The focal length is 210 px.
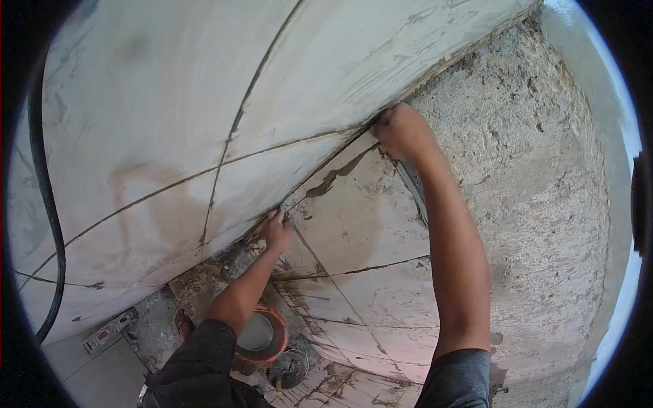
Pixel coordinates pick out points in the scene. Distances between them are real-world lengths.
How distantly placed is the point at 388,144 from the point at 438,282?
0.698ft

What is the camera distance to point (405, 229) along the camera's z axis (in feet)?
1.345

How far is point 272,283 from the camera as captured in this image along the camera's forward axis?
1.092m

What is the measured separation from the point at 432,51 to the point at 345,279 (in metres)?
0.623

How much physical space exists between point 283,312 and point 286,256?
1.698 ft

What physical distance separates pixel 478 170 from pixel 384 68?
24.3 centimetres

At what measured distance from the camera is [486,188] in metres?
0.283

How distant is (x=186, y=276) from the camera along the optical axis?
81.7cm

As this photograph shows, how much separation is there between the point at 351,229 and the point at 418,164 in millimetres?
292

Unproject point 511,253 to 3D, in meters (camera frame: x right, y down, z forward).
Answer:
(0.359, 0.096, 0.285)

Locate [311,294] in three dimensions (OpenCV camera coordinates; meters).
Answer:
(-0.074, 0.386, 0.846)

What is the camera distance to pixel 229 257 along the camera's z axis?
39.30 inches

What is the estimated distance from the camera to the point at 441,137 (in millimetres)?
304

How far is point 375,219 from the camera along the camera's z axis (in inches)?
17.70

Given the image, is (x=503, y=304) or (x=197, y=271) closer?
(x=503, y=304)

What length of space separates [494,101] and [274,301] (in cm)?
129.4

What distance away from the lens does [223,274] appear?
94.8 cm

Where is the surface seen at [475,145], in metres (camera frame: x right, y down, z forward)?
(0.239, -0.097, 0.270)

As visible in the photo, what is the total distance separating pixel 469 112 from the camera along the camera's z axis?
25.2cm
